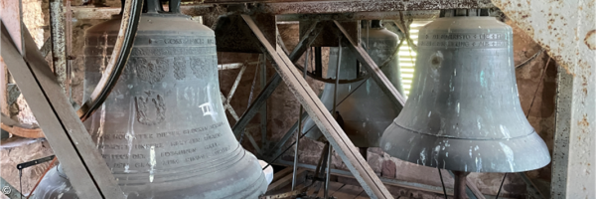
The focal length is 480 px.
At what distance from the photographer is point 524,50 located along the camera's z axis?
4.05 meters

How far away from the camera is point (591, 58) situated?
30.1 inches

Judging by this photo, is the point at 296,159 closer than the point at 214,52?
No

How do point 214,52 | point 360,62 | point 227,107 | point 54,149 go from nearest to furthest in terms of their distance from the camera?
point 54,149 → point 214,52 → point 360,62 → point 227,107

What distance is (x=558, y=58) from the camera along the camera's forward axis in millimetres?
790

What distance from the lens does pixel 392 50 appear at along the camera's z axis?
9.87ft

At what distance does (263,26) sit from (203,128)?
706mm

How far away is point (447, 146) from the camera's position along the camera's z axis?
166cm

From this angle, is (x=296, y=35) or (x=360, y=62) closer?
(x=360, y=62)

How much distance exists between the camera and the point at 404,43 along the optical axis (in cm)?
451

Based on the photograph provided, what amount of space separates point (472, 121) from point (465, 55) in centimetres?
24

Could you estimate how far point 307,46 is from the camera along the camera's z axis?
2.51m

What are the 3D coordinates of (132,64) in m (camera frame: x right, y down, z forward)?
(-0.40, -0.09, 1.17)

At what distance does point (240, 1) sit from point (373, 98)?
4.59 feet

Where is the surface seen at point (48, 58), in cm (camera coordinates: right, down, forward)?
(-144, -24, 276)

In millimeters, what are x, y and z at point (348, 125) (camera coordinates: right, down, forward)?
(307, 161, 2932)

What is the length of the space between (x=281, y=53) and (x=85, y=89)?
0.76 meters

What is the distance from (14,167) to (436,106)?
2.60m

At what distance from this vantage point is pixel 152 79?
1191 millimetres

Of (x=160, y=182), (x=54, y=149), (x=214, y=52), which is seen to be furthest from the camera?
(x=214, y=52)

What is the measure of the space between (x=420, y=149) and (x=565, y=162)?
1806 mm

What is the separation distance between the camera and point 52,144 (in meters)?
0.86

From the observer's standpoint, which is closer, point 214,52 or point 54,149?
point 54,149
